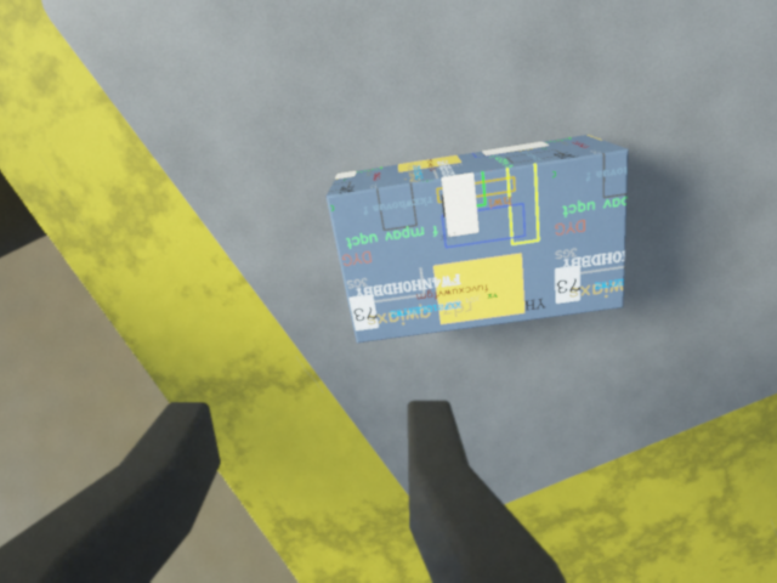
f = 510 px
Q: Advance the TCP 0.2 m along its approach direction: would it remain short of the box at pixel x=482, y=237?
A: No.
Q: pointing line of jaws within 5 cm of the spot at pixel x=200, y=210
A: No.
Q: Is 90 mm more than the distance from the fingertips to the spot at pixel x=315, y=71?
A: No.
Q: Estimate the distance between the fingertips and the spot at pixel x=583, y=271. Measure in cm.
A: About 12.3 cm.
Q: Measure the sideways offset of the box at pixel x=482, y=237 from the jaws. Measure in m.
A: 0.051 m right.
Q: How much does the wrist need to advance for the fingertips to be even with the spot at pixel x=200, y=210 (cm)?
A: About 12.5 cm.
